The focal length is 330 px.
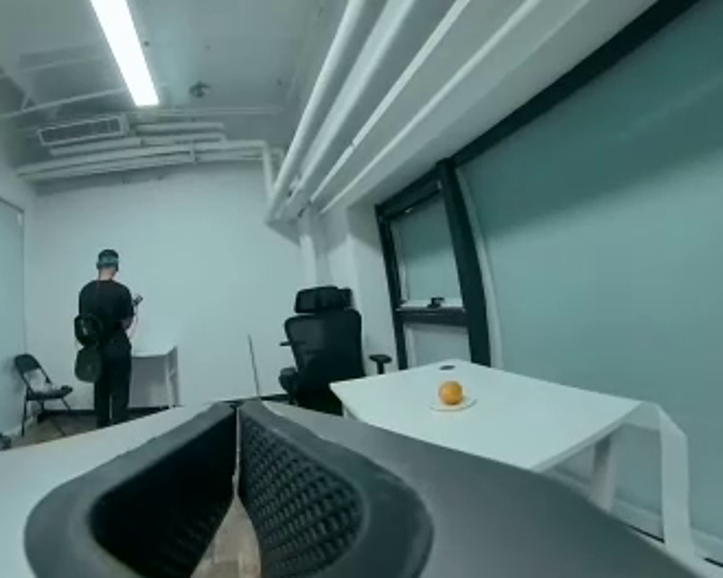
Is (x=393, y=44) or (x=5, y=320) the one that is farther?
(x=5, y=320)

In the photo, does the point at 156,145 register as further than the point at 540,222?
Yes

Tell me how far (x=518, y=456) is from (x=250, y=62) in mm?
3339

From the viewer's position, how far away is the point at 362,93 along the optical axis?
4.628 feet

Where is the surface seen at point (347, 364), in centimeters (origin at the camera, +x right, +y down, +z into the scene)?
(-8.4, 51.2, 230.4)

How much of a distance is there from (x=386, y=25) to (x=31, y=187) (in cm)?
398.0

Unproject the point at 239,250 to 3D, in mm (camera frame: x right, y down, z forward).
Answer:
(-1319, -411, 3464)

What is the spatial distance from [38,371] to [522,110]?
4.500m

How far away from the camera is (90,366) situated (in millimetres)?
1982

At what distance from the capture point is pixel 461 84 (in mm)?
1322

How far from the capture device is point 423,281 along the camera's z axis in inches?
101.30

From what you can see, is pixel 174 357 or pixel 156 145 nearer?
pixel 156 145

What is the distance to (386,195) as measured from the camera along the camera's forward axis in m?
2.615

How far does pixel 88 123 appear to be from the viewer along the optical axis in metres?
2.240

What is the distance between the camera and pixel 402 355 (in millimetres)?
2898

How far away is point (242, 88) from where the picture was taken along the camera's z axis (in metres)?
2.898

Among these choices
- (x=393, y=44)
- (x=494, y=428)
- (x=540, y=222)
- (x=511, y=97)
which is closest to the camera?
(x=494, y=428)

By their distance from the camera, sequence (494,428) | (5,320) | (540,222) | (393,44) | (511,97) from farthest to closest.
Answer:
(5,320), (540,222), (511,97), (393,44), (494,428)

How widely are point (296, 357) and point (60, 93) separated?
11.153 feet

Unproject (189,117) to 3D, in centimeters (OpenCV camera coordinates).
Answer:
(-173.4, -183.7, 286.6)

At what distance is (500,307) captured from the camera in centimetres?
190.9

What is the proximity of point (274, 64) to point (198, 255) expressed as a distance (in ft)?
7.120

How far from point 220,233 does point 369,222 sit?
5.559 feet
